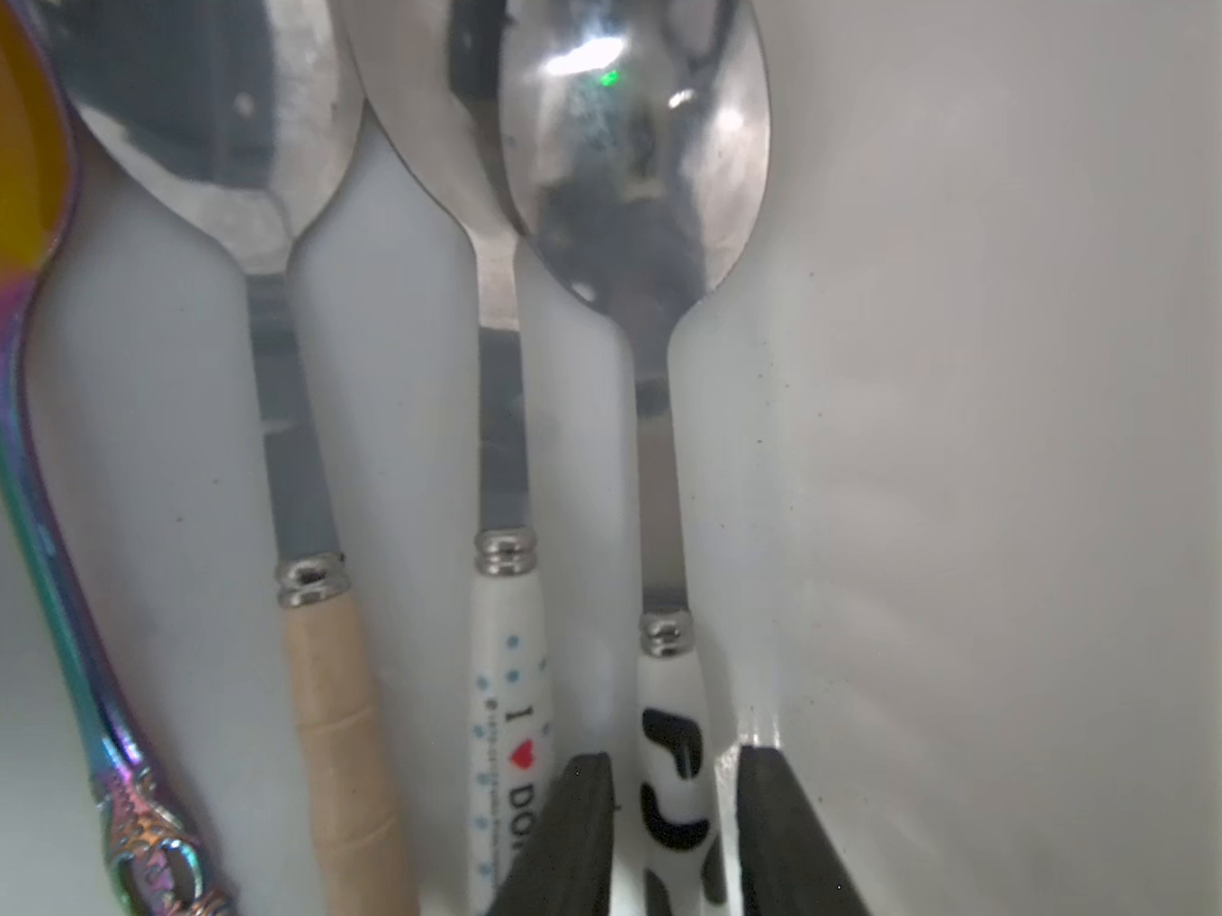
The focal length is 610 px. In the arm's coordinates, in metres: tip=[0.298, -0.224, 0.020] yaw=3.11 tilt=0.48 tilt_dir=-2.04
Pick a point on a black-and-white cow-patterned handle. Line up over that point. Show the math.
Black-and-white cow-patterned handle: at (671, 730)
Where the gripper would land: (667, 775)
Error right in the picture ≈ 0.000 m
Error up in the picture ≈ 0.009 m
Picture right, in the arm's axes = (cos(yaw), sin(yaw)) = (cos(3.11), sin(3.11)) = (-1.000, 0.032)
Picture up, in the arm's axes = (-sin(yaw), cos(yaw)) = (-0.032, -1.000)
Move = error right × picture right + error up × picture up = 0.000 × (-1.000, 0.032) + 0.009 × (-0.032, -1.000) = (0.000, -0.009) m
Target = tip + move = (0.298, -0.224) + (0.000, -0.009) = (0.298, -0.233) m
Length of the move = √(0.000² + (-0.009)²) = 0.009 m
Lined up before moving (within 0.02 m)? 0.009 < 0.02, so yes
